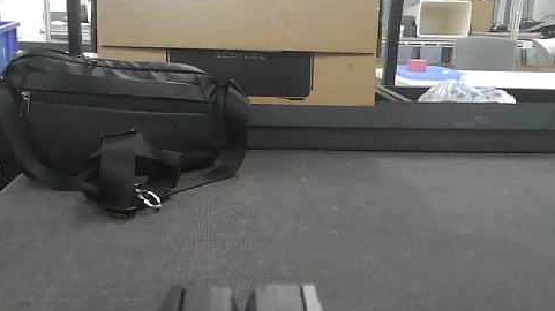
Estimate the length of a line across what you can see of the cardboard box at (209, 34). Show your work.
Real size ≈ 45.2 cm
Endpoints: (96, 31), (378, 40)
Size in pixels = sqrt((378 - 96)^2 + (40 - 31)^2) = 282 px
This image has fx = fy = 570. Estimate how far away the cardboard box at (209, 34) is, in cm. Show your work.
Depth = focal length * real size / size in pixels = 570 * 45.2 / 282 = 91.4 cm
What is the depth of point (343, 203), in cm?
68.1
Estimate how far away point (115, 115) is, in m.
0.748
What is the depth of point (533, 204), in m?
0.692
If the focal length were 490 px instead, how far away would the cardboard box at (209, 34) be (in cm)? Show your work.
Depth = focal length * real size / size in pixels = 490 * 45.2 / 282 = 78.5 cm
